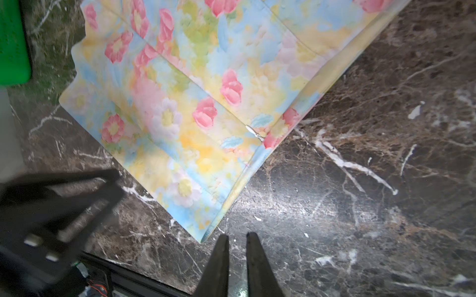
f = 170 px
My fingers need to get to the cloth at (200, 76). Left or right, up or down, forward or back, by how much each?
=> Estimate: 40 mm left, 69 mm up and 146 mm forward.
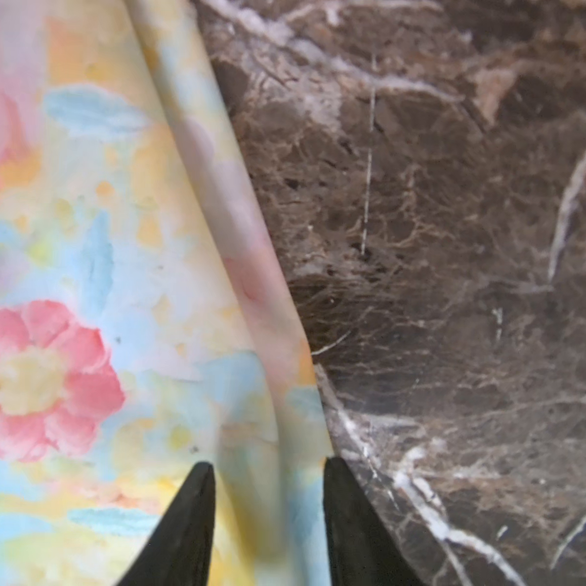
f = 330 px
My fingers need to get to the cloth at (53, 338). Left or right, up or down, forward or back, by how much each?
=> Estimate: 64 mm left, 31 mm up and 21 mm forward.
